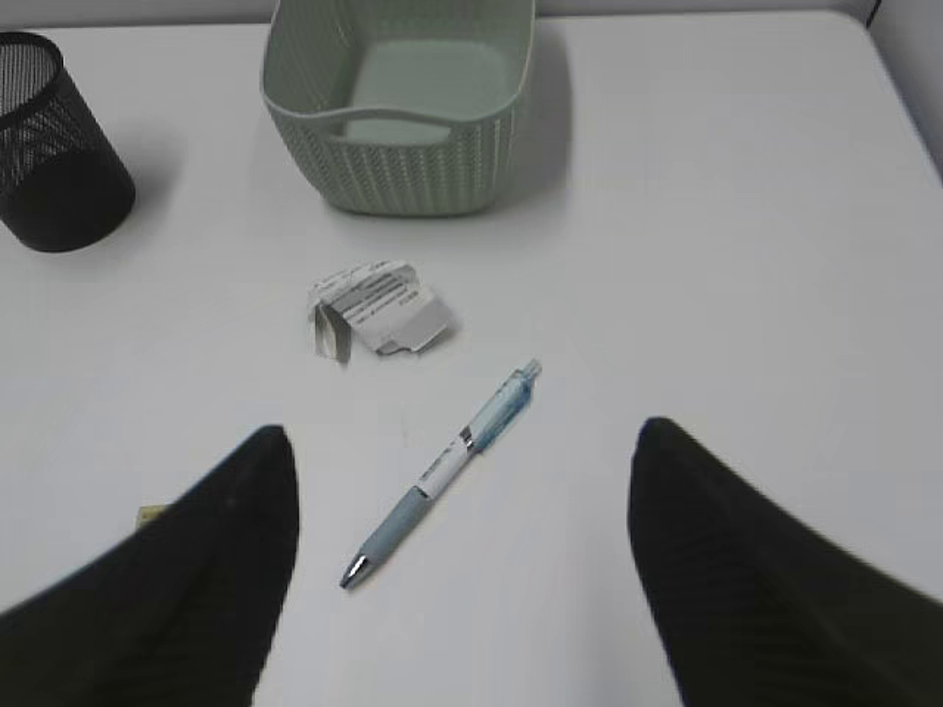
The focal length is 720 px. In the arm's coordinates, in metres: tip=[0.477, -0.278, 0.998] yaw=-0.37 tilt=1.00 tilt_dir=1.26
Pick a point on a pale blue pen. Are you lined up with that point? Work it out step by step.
Pale blue pen: pixel (512, 396)
Going straight down, the gripper lands at: (509, 667)
Offset right in the image ≈ 0.007 m
Offset up in the image ≈ 0.123 m
Image right, in the arm's axes = (cos(yaw), sin(yaw)) = (cos(-0.37), sin(-0.37)) = (0.932, -0.362)
Image up, in the arm's axes = (-sin(yaw), cos(yaw)) = (0.362, 0.932)
Move = offset right · image right + offset up · image up = 0.007 · (0.932, -0.362) + 0.123 · (0.362, 0.932) = (0.051, 0.112) m
New position = tip + move = (0.477, -0.278) + (0.051, 0.112) = (0.528, -0.166) m
Distance to move = √(0.051² + 0.112²) = 0.123 m
Lined up (within 0.02 m)? 0.123 ≥ 0.02, so no
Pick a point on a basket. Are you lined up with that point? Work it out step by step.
Basket: pixel (351, 81)
Going straight down, the gripper lands at: (509, 667)
Offset right in the image ≈ -0.093 m
Offset up in the image ≈ 0.382 m
Image right, in the arm's axes = (cos(yaw), sin(yaw)) = (cos(-0.37), sin(-0.37)) = (0.932, -0.362)
Image up, in the arm's axes = (-sin(yaw), cos(yaw)) = (0.362, 0.932)
Move = offset right · image right + offset up · image up = -0.093 · (0.932, -0.362) + 0.382 · (0.362, 0.932) = (0.052, 0.390) m
New position = tip + move = (0.477, -0.278) + (0.052, 0.390) = (0.529, 0.112) m
Distance to move = √(0.052² + 0.390²) = 0.393 m
Lined up (within 0.02 m)? 0.393 ≥ 0.02, so no
